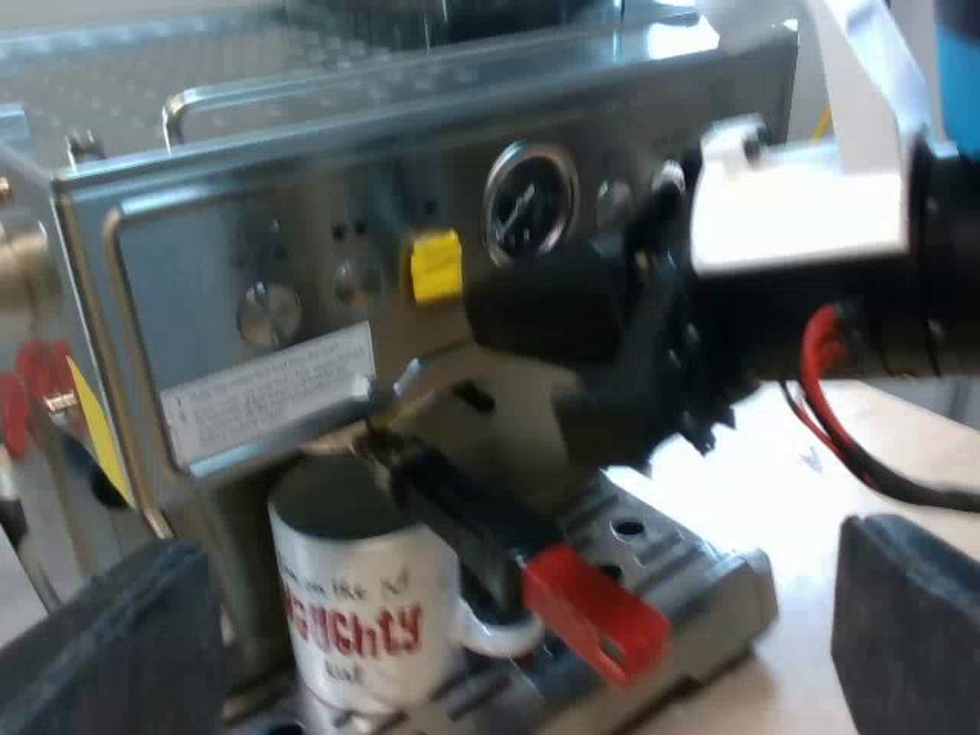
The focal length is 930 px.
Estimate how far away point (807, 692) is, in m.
0.497
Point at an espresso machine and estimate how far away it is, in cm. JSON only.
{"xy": [230, 216], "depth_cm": 25.6}
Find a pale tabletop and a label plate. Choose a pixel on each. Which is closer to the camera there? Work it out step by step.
Pale tabletop: pixel (797, 507), depth ≈ 63.8 cm
Label plate: pixel (268, 395), depth ≈ 28.5 cm
Compare the depths: 28.5 < 63.8
Closer to the camera: label plate
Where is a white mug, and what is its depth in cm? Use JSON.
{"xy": [366, 613], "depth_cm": 39.3}
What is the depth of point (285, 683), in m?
0.437
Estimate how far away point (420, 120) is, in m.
0.288
